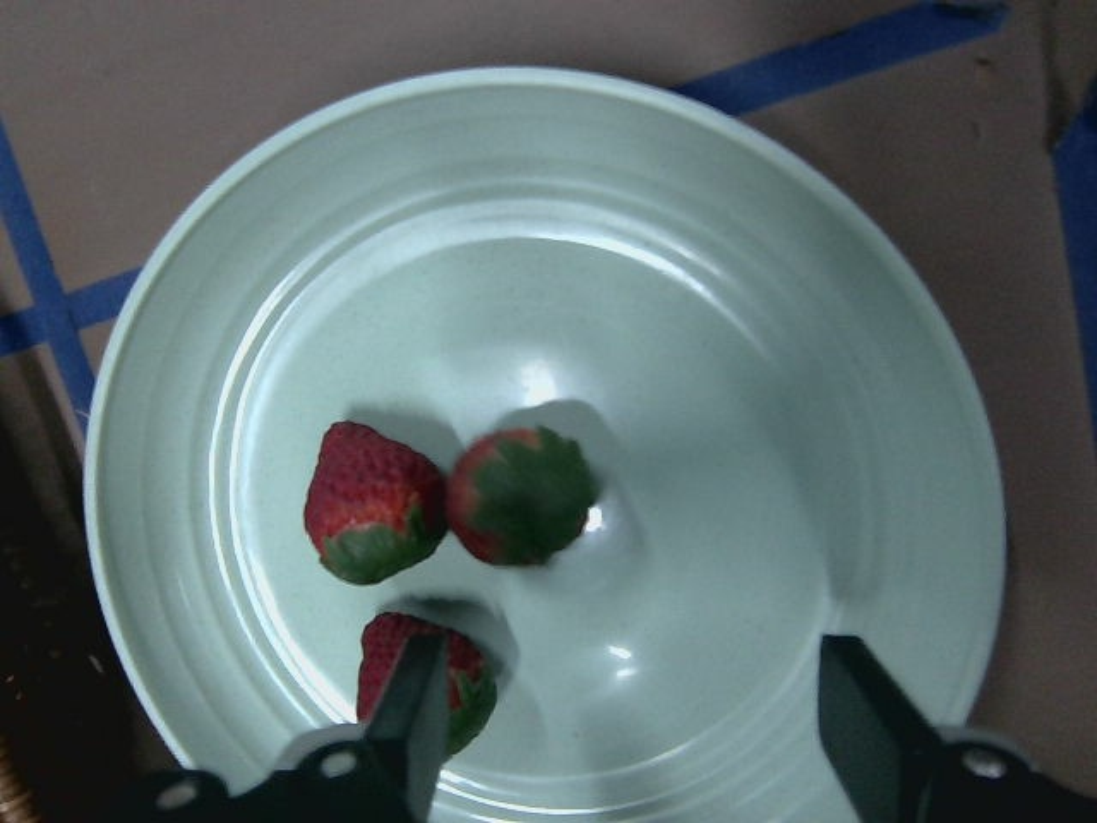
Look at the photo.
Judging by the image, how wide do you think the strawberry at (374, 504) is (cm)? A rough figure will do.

3 cm

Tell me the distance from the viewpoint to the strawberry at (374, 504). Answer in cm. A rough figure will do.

18 cm

